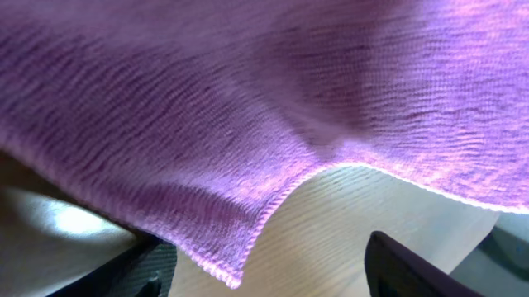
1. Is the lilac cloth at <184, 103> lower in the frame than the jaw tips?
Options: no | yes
no
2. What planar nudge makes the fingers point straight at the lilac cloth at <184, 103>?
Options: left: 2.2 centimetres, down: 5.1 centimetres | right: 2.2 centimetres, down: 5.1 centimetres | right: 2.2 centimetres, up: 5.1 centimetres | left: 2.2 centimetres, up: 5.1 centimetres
left: 2.2 centimetres, up: 5.1 centimetres
